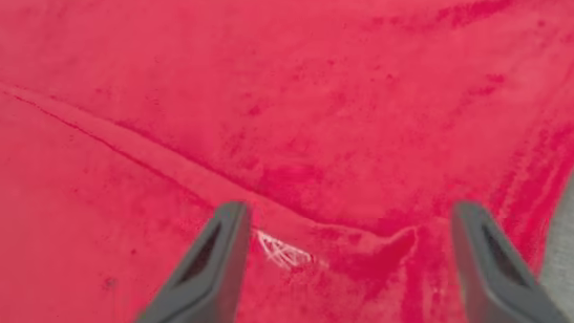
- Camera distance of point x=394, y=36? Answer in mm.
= 202
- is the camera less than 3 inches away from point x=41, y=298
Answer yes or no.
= No.
